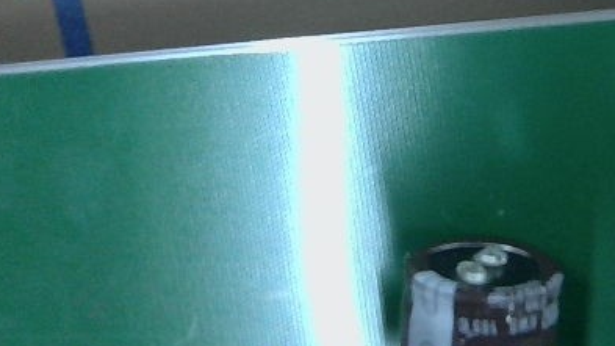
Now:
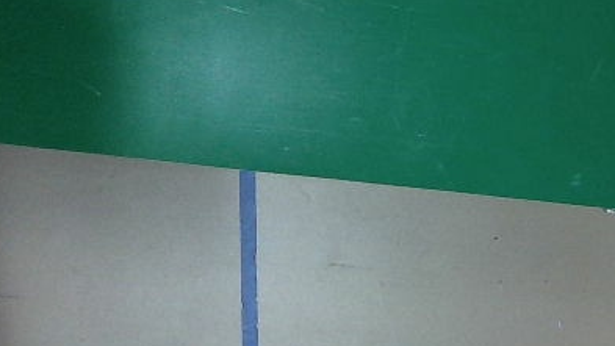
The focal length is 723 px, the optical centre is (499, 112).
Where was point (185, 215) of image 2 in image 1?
out of view
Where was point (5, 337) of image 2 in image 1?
out of view
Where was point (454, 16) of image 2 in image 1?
hidden
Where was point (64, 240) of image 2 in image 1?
out of view
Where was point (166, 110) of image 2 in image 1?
out of view
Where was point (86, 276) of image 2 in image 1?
out of view
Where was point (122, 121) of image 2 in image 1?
out of view
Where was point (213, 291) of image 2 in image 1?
out of view
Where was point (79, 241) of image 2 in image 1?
out of view
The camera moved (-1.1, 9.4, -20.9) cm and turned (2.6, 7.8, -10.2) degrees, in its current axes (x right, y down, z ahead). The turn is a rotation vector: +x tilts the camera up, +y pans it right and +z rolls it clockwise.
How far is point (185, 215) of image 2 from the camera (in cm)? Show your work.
Same point in image 1: out of view, so can't triangulate
Estimated depth ≈ 44.3 cm
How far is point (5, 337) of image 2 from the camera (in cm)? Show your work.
Same point in image 1: out of view, so can't triangulate
Estimated depth ≈ 45.4 cm
